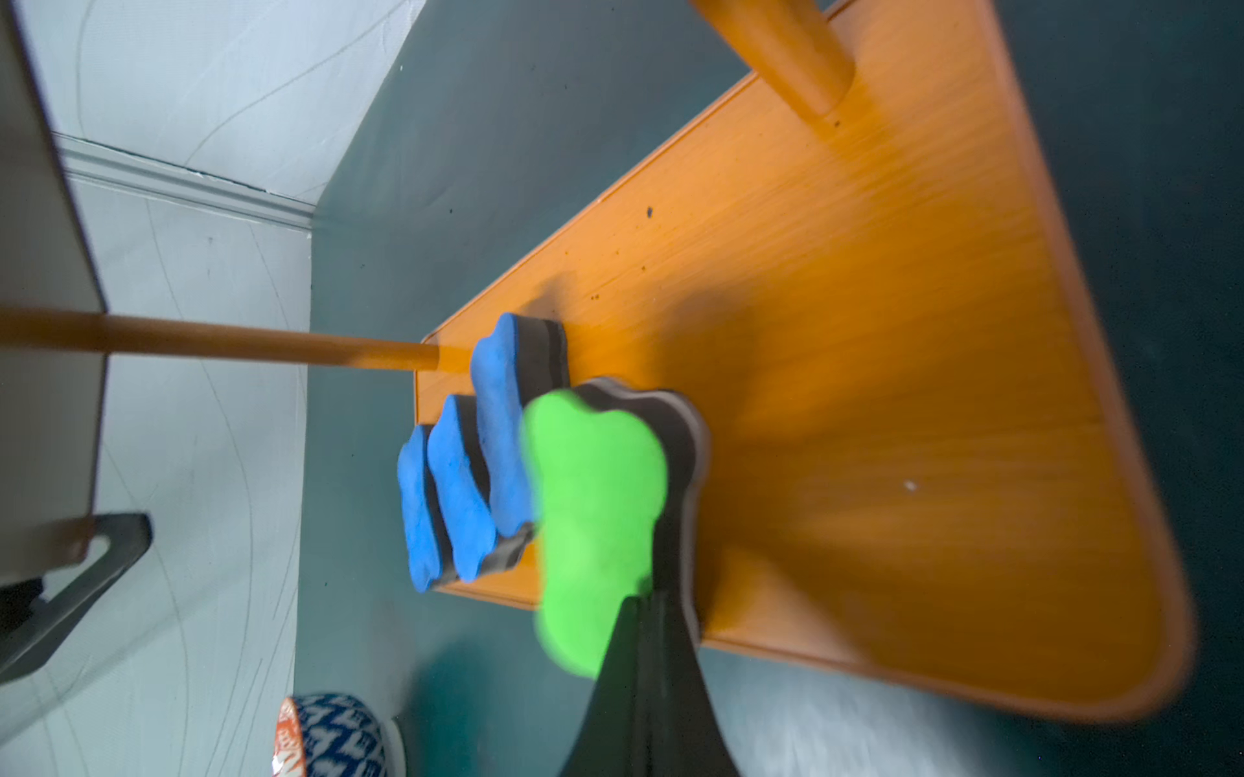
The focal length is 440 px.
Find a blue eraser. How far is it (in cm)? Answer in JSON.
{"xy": [455, 457], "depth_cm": 18.1}
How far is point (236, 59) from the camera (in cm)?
40.5
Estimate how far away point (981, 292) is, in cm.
8.7
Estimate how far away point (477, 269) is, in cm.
25.0
